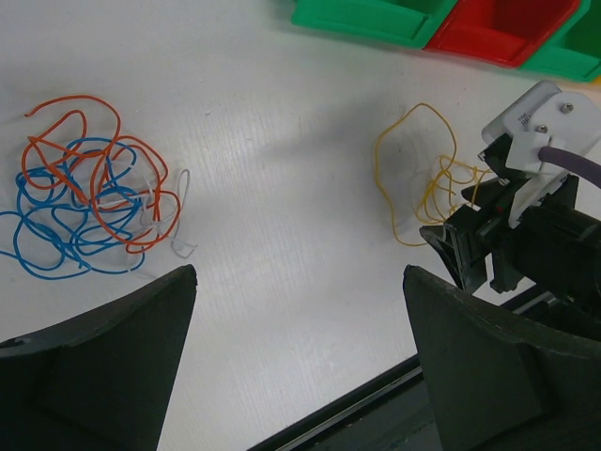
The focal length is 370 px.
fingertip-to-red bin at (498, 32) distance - 0.308 meters
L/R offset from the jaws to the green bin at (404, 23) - Right: 0.080 meters
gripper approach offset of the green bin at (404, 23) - 0.225 meters
